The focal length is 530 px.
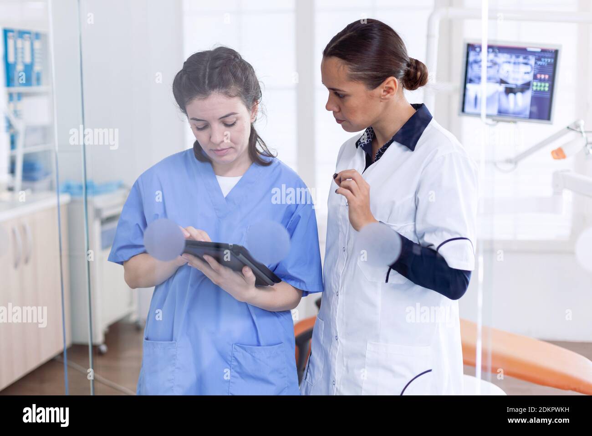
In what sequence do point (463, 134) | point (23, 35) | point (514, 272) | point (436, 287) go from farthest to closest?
point (23, 35), point (514, 272), point (463, 134), point (436, 287)

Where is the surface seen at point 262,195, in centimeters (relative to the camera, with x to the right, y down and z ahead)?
(-7, -4, 104)

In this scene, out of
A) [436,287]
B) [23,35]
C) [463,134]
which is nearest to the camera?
[436,287]

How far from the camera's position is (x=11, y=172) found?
267 centimetres

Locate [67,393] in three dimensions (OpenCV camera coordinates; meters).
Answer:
(-0.52, 0.40, 1.20)

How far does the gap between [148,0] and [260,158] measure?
0.39 meters

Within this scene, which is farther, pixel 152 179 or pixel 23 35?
pixel 23 35

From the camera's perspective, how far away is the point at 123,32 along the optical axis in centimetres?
109

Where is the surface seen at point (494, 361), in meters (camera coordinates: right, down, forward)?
(0.58, 0.42, 1.56)

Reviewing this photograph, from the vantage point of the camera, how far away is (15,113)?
8.73 ft

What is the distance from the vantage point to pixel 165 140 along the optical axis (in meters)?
1.09

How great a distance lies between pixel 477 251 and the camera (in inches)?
50.2

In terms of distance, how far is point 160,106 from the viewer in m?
1.08

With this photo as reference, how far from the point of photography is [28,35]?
2.63 m

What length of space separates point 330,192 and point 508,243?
1.98 feet

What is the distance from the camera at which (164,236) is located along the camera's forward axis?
103 cm

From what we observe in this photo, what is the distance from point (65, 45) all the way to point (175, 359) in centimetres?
69

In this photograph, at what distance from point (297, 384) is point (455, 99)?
0.69 metres

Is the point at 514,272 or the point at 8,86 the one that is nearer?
the point at 514,272

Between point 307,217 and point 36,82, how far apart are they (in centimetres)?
220

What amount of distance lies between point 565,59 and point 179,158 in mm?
944

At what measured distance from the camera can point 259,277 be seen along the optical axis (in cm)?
100
